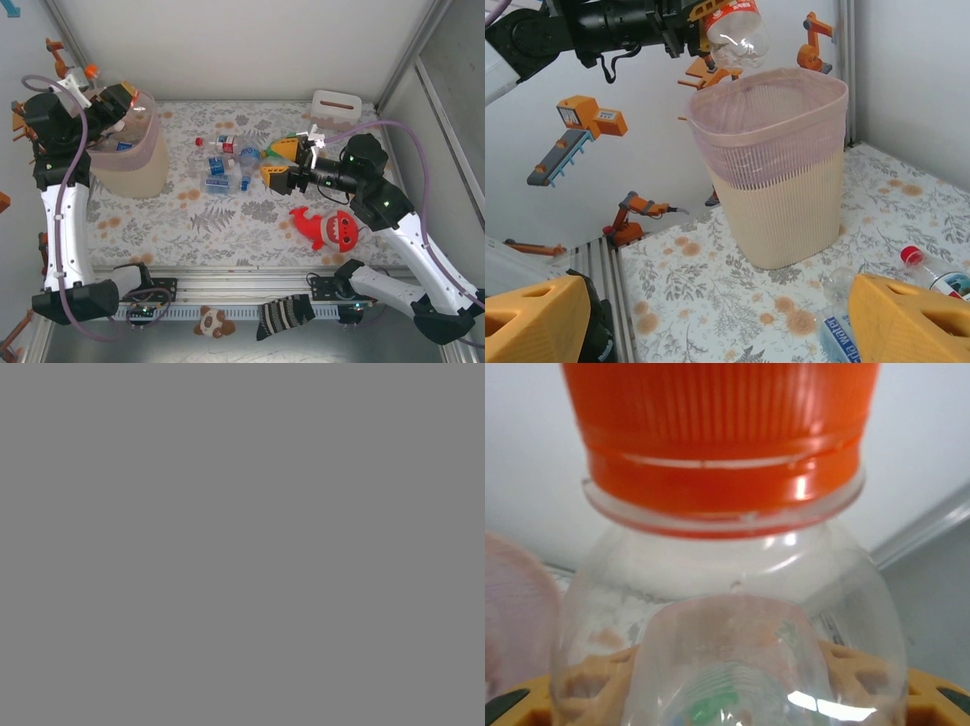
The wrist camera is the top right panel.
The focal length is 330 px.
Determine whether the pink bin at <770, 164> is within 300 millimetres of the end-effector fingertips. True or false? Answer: False
